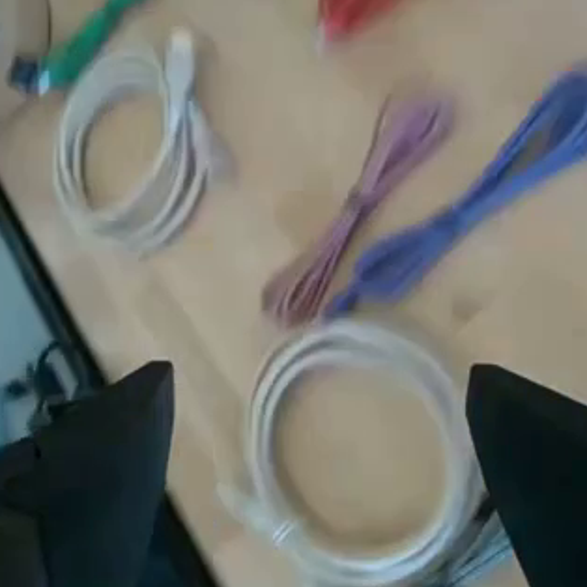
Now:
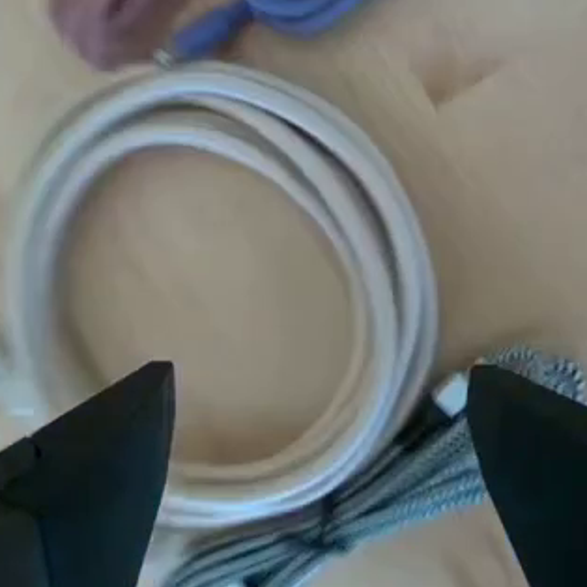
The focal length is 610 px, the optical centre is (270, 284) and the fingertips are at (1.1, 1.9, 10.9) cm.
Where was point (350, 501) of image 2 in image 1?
[454, 558]
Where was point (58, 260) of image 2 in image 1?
[274, 432]
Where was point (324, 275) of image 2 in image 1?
[420, 422]
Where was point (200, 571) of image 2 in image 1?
out of view
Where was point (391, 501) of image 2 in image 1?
[478, 555]
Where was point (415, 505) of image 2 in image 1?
[492, 555]
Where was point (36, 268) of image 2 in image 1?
[264, 436]
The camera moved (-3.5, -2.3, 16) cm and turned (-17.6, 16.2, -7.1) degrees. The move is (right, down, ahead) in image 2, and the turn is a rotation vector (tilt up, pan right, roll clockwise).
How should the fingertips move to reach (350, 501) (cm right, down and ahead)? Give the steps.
In image 1: (454, 558)
Lens distortion: small
Without the rotation = (454, 558) rotated by (17.6, -16.2, 7.1) degrees = (248, 356)
Shift in y = 356 - 501 = -145 px
Pixels from centre = 356 - 284 = 72 px
Depth = (focal length * move down - pixels from centre * move ahead) / shift = (610 * (-2.3) - 72 * 16) / (-145) = (-1403 - 1152) / (-145) = -2555 / (-145) = 17.6 cm
Right of the camera = (x - centre x) * depth / focal length = (350 - 270) * 17.6 / 610 = 2.3 cm
Down from the camera = (y - centre y) * depth / focal length = (501 - 284) * 17.6 / 610 = 6.3 cm
Offset = (right, down, depth) - fingertips = (2.3, 6.3, 17.6) - (1.1, 1.9, 10.9) = (1.2, 4.4, 6.7) cm
Between the fingers? no
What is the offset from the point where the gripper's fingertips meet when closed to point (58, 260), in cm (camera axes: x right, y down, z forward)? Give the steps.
In image 1: (274, 432)
Lens distortion: small
Without the rotation = (274, 432) rotated by (17.6, -16.2, 7.1) degrees = (91, 231)
Shift in x = 91 - 58 = 33 px
Pixels from centre = 91 - 270 = -179 px
Depth = (focal length * move right - pixels from centre * move ahead) / shift = (610 * (-3.5) - (-179) * 16) / 33 = (-2135 - (-2864)) / 33 = 729 / 33 = 22.1 cm
Right of the camera = (x - centre x) * depth / focal length = (58 - 270) * 22.1 / 610 = -7.7 cm
Down from the camera = (y - centre y) * depth / focal length = (260 - 284) * 22.1 / 610 = -0.9 cm
Offset = (right, down, depth) - fingertips = (-7.7, -0.9, 22.1) - (1.1, 1.9, 10.9) = (-8.8, -2.8, 11.2) cm
Between the fingers? no
